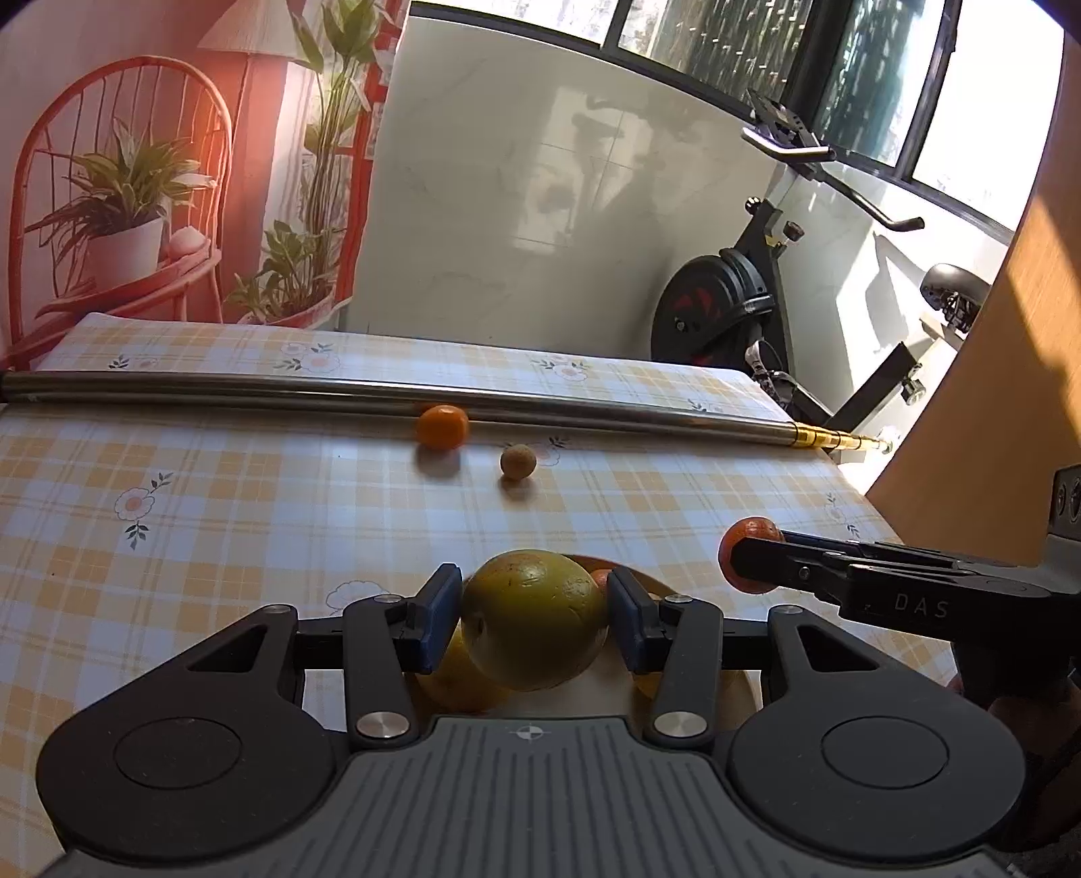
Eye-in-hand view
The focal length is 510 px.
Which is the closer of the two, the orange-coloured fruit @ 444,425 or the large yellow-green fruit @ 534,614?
The large yellow-green fruit
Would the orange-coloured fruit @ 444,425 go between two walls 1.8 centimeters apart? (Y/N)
N
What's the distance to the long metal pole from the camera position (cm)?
32.1 centimeters
